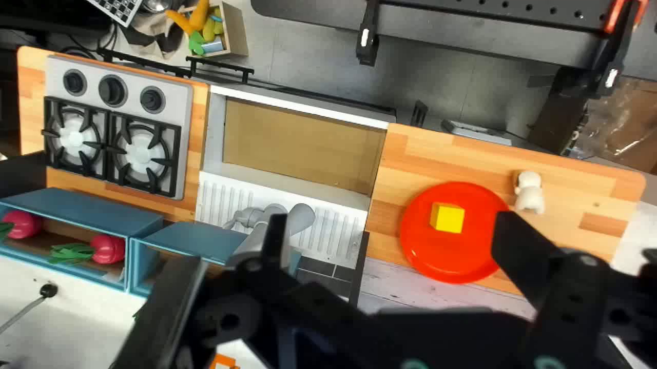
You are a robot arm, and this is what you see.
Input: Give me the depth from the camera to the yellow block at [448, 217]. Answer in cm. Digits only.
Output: 62.4
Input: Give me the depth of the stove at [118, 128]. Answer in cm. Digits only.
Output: 72.1
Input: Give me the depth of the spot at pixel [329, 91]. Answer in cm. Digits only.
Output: 126.2
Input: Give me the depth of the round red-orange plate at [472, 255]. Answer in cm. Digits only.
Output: 65.8
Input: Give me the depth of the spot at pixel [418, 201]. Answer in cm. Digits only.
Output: 65.1
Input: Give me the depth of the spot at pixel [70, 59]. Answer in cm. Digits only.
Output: 72.3
